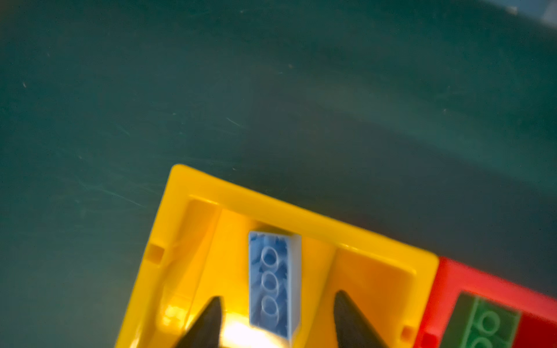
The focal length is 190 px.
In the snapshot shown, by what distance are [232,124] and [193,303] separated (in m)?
0.14

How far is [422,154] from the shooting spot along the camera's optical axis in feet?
0.54

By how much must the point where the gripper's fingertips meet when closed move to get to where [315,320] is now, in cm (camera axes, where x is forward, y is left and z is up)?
(5.7, -3.3, -4.5)

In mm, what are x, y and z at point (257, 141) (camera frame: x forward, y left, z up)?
(156, 13, 35)

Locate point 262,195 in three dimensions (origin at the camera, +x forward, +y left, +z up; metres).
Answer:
(0.081, 0.005, -0.003)

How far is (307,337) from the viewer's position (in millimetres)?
153

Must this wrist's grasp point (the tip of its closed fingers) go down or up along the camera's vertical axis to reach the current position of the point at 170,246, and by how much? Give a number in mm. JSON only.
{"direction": "up", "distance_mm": 29}

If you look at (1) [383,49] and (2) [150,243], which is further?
(1) [383,49]

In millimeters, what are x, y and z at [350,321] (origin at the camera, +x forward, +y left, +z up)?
(73, -28, -46)

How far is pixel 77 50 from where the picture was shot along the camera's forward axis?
0.15 m

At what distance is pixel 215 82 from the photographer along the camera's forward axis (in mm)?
153

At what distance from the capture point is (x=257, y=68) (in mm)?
154

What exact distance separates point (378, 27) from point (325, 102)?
0.07 m

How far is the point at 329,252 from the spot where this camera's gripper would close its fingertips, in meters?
0.08

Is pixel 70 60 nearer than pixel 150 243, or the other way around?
pixel 150 243

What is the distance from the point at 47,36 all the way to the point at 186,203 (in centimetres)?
18.7

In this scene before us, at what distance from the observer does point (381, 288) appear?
0.10 m

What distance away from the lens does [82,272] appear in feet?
0.51

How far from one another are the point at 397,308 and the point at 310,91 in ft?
0.47

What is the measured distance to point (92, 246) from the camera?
6.04 inches

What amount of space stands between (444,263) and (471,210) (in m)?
0.12

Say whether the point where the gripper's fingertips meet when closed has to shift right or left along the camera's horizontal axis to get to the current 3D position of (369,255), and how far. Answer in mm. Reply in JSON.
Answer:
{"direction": "right", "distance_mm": 42}

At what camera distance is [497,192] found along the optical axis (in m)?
0.17

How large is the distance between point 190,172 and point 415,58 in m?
0.20
